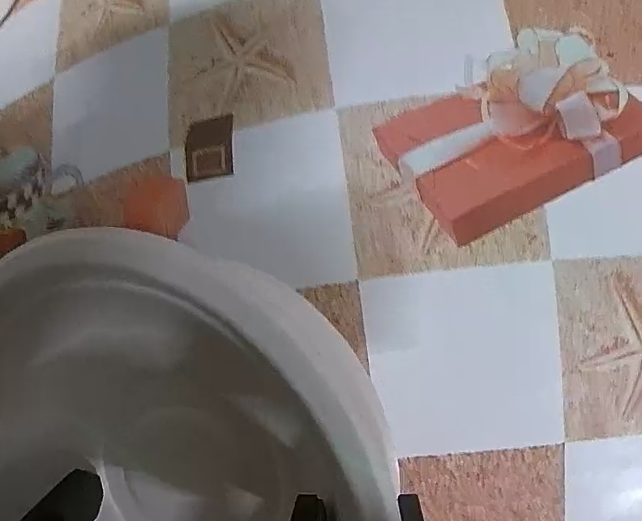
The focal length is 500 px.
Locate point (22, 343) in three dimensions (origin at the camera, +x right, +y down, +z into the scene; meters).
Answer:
(-0.079, 0.017, 0.114)

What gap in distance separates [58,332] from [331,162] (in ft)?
0.344

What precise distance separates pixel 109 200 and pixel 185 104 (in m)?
0.050

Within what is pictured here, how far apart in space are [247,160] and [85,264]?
0.326ft

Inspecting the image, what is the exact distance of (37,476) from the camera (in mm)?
127

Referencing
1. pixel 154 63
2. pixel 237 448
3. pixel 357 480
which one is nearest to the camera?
pixel 357 480

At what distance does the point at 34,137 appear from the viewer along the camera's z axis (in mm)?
212

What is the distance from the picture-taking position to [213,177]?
18.6cm

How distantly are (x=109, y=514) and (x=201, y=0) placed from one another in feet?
0.665

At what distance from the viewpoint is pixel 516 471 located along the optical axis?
0.501 feet

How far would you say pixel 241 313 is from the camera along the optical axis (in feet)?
0.274

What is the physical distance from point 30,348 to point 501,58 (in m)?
0.175

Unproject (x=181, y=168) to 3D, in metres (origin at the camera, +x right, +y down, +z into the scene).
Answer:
(-0.054, -0.038, 0.189)

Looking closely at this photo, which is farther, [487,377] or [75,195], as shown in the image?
[75,195]

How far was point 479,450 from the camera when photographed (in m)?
0.157

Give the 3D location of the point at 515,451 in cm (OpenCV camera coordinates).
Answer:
(6.7, 6.4, 15.3)

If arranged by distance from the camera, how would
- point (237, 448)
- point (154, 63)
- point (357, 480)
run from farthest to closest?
1. point (154, 63)
2. point (237, 448)
3. point (357, 480)

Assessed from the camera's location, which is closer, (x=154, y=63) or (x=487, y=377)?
(x=487, y=377)

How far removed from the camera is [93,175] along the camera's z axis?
7.90 inches

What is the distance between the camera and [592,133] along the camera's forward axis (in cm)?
15.4

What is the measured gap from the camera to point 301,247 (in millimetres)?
176
